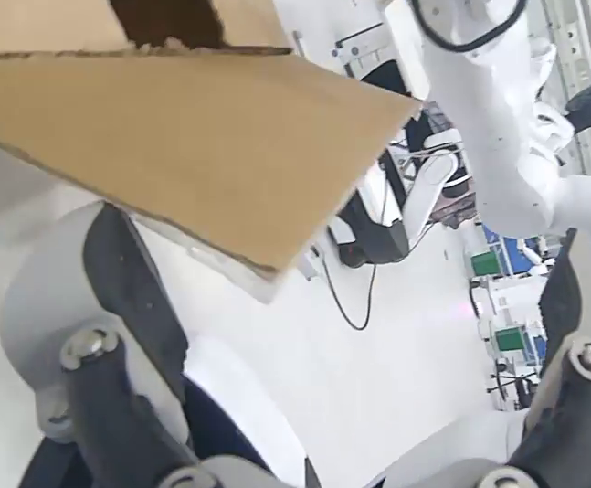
Which would the camera see as farther away: the surface at (35, 34) or the surface at (439, 173)?
The surface at (439, 173)
Depth to the surface at (325, 248), please. (in m)
2.11 m
Find the distance between the surface at (324, 399) and the camera. (in m)
1.92 m
Can you tell how far the surface at (334, 384) is from the camera, in m?
2.00 m
Kindly provide the distance between the surface at (439, 173) and the surface at (35, 34). (in m)
2.00 m
I need to know which is nearer the camera, the surface at (393, 351) or the surface at (568, 52).
The surface at (393, 351)
